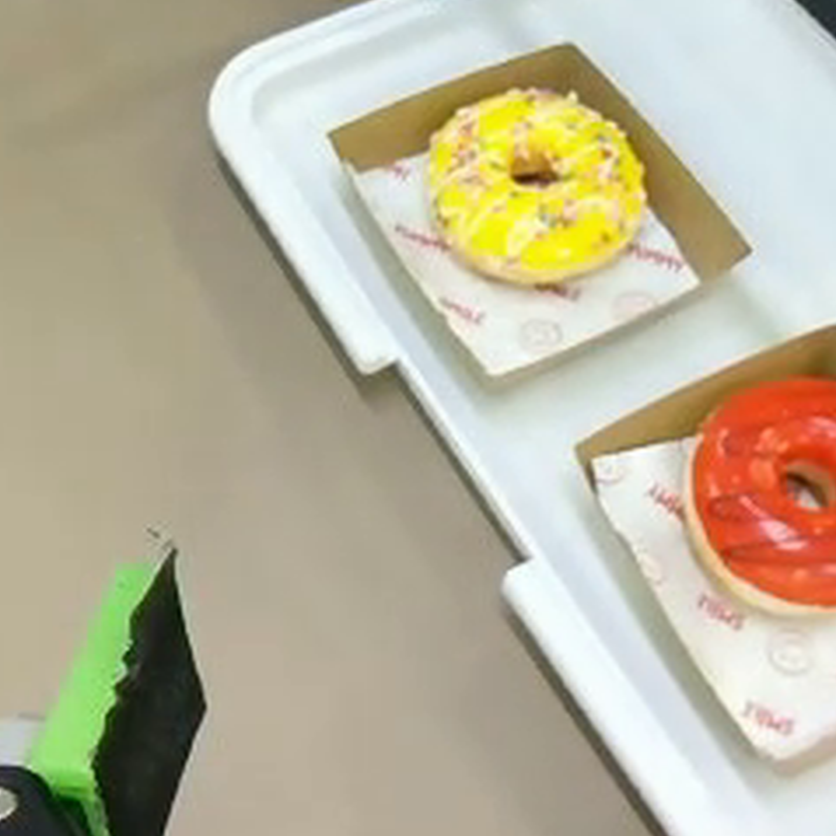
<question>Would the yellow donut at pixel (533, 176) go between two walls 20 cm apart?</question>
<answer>yes</answer>
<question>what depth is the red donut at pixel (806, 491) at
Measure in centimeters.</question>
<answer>46.0 cm</answer>
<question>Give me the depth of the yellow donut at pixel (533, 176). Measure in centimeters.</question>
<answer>54.1 cm</answer>
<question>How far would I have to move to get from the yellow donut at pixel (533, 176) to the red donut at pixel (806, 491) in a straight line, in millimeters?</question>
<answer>177 mm</answer>
